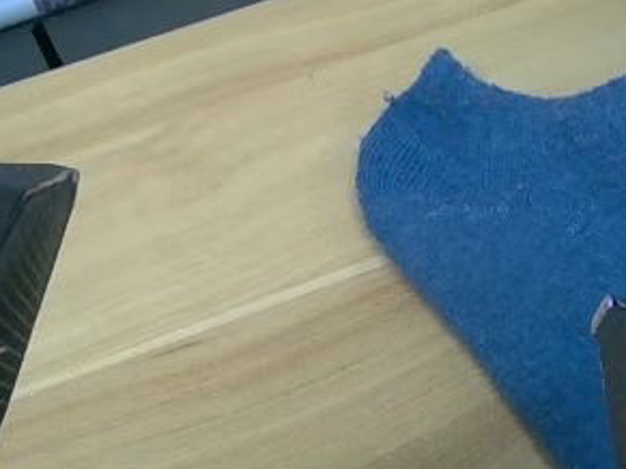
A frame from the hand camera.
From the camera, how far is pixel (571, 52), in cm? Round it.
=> 24 cm.
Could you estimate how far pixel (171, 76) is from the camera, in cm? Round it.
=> I'd estimate 26 cm.
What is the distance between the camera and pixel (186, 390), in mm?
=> Somewhere near 207 mm.
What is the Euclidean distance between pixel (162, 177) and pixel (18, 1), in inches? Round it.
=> I get 33 in.
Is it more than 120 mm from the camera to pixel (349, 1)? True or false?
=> True
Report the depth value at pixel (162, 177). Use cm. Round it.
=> 24 cm.
